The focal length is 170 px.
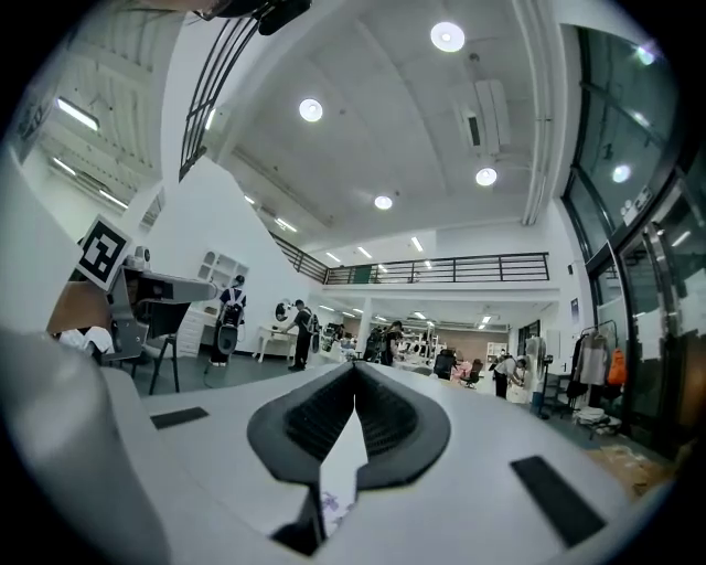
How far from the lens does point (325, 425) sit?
3.15 inches

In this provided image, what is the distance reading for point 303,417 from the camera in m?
0.065

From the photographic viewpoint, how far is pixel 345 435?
1.811 ft

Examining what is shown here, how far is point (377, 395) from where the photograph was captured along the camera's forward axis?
0.291ft

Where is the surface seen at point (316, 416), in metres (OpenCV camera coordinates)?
(-0.022, 0.071, 0.073)

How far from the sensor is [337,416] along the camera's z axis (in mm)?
91

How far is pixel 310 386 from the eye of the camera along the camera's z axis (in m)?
0.079

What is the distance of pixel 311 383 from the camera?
3.20 inches

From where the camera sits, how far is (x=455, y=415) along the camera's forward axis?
50 mm

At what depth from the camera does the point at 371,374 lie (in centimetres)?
9.8

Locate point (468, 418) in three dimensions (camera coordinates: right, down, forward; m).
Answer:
(0.042, 0.053, 0.047)

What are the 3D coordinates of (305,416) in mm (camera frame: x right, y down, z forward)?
(-25, 64, 65)
